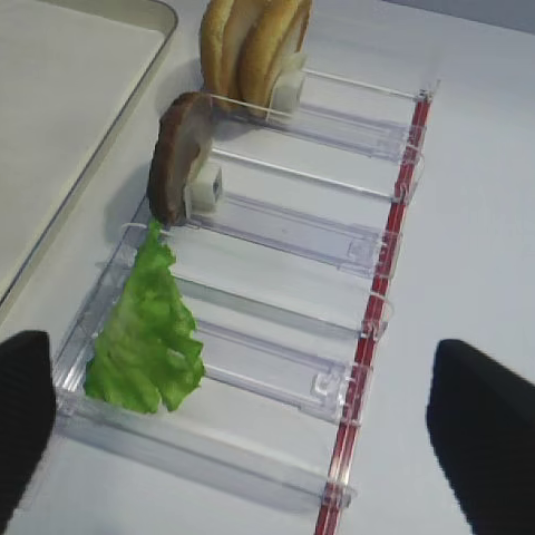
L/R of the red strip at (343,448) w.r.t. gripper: right
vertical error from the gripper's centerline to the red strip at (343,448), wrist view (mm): down by 157
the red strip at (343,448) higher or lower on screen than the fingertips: lower
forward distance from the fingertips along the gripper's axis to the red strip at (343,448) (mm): 150
